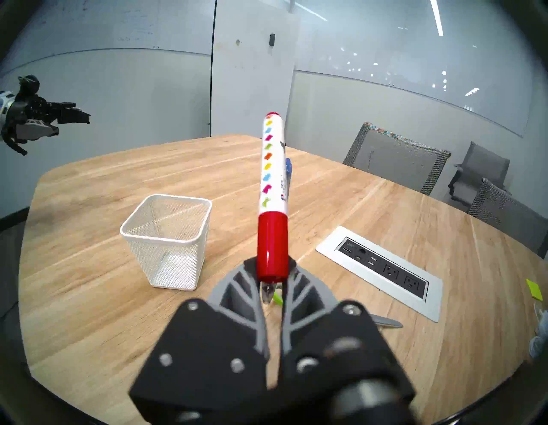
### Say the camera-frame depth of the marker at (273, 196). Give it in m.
0.118 m.

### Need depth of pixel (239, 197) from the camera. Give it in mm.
542 mm.

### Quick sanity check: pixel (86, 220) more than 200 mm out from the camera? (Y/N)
Y.

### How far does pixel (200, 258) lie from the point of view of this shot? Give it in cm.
29.2 cm.

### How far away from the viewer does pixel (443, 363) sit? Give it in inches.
8.9 in.

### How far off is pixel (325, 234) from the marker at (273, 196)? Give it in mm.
363 mm.

